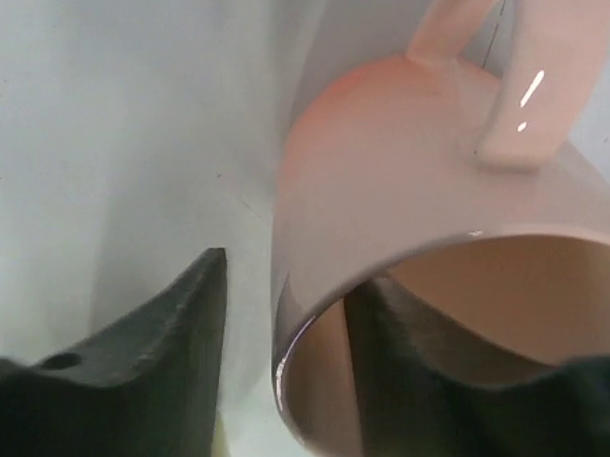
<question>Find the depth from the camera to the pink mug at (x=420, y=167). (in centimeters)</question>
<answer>The pink mug at (x=420, y=167) sits about 10.4 cm away.</answer>
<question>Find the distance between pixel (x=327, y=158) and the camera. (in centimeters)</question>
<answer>Somewhere near 12.8 cm.</answer>
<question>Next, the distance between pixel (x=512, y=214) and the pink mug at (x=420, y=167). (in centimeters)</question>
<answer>About 2.1 cm apart.</answer>
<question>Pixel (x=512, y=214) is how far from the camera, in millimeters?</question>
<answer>Maybe 90 mm.</answer>
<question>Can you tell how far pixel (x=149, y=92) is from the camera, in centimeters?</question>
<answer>It's roughly 16.3 cm from the lens.</answer>
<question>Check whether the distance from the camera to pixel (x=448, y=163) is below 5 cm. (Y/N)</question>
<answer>N</answer>
